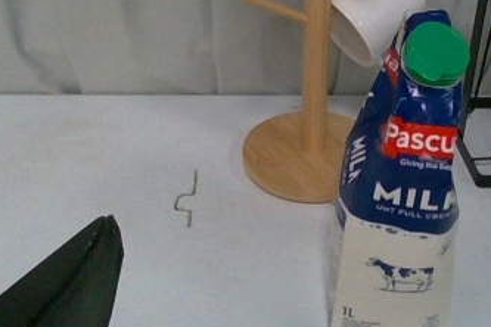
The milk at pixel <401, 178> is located 206mm from the end effector's fingertips.
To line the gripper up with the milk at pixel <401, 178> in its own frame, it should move 45mm right and 117mm down.
